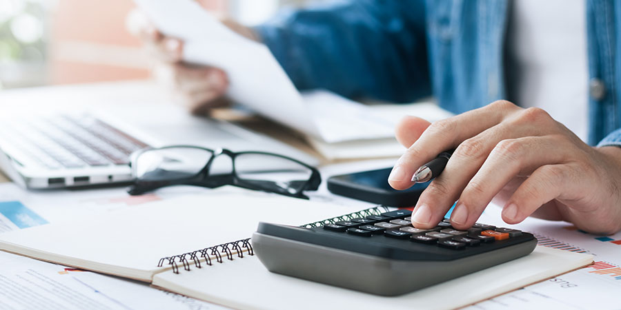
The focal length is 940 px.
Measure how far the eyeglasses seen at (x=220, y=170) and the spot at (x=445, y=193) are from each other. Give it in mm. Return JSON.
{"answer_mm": 215}
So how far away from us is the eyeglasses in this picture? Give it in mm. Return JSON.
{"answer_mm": 675}
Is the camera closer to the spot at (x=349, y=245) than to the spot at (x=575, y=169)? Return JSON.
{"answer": true}
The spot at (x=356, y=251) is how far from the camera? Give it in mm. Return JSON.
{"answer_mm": 433}
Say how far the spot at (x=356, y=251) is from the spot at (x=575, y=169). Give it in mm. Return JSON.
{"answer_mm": 166}
